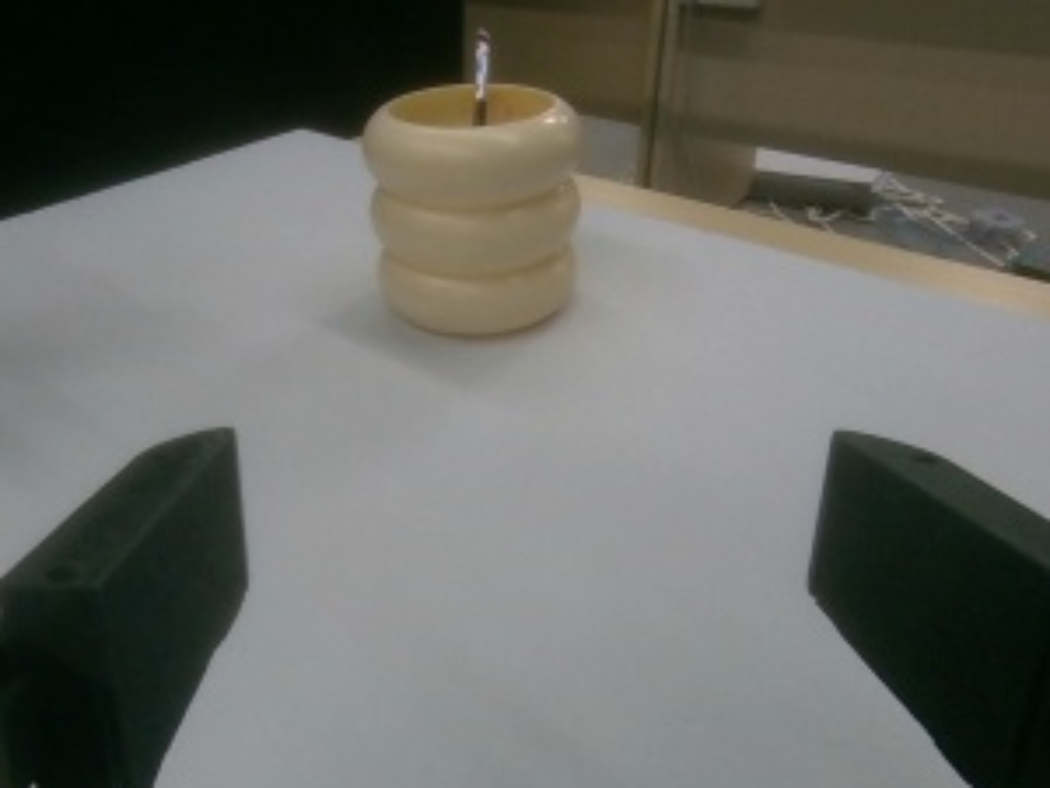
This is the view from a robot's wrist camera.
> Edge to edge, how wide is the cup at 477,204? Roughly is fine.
About 98mm.
